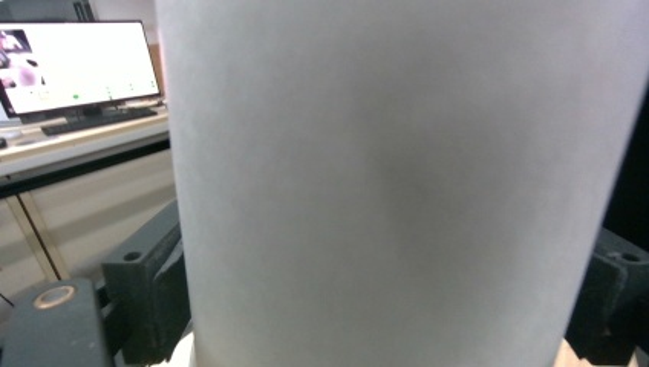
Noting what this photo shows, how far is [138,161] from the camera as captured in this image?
4.842 ft

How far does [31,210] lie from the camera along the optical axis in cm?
118.8

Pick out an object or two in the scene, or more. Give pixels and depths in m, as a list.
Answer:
- lit monitor [77,61]: 1.425 m

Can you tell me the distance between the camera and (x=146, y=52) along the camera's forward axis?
1620mm

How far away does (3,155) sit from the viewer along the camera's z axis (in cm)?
108.5

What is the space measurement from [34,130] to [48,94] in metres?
0.163

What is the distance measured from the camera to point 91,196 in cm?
134.3

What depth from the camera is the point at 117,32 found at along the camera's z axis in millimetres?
1511

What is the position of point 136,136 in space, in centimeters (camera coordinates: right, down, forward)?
(-68.1, -17.0, 119.8)

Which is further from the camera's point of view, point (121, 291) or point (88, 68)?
point (88, 68)

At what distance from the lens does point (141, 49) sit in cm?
160.0

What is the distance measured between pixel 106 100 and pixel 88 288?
1814 millimetres

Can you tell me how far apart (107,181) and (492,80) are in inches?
64.52

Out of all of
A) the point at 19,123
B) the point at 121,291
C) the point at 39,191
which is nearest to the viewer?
the point at 121,291

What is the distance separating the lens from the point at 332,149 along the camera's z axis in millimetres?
40

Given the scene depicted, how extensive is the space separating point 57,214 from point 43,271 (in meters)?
0.219

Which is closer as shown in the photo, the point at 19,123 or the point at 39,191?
the point at 39,191

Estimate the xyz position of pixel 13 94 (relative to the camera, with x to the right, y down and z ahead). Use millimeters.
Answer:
(-1228, -354, 1300)
